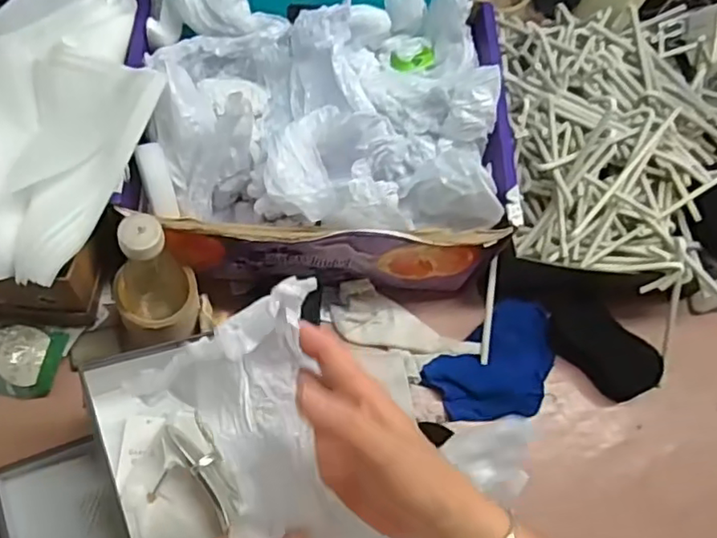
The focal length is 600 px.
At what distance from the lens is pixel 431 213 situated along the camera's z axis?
66.6 cm

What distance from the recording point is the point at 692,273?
0.687m

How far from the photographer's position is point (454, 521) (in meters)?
0.325

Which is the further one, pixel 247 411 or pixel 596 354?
pixel 596 354

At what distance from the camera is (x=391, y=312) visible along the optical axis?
2.330ft

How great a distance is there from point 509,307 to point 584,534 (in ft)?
0.841

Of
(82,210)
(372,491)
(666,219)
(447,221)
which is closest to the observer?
(372,491)

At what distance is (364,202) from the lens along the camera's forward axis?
0.570m

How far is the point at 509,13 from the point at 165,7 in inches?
17.09

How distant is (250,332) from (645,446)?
558mm

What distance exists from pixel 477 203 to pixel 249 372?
1.161ft

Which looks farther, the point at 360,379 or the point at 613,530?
the point at 613,530

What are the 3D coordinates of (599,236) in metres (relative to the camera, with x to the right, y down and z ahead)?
(0.249, -0.028, 0.706)

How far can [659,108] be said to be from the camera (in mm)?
722

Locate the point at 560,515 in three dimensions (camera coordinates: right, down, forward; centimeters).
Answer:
(21.1, 26.6, 65.9)

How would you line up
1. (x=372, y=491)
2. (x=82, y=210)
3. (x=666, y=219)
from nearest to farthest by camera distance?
(x=372, y=491) < (x=82, y=210) < (x=666, y=219)

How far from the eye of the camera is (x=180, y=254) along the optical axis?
1.991 feet

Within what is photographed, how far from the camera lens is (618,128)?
0.710 m

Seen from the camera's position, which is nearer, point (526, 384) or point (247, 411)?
point (247, 411)

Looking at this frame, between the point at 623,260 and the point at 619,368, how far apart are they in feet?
0.418

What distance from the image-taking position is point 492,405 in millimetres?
672

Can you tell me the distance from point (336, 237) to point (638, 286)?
0.334m

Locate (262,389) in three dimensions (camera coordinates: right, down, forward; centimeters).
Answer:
(-5.7, 7.1, 34.2)
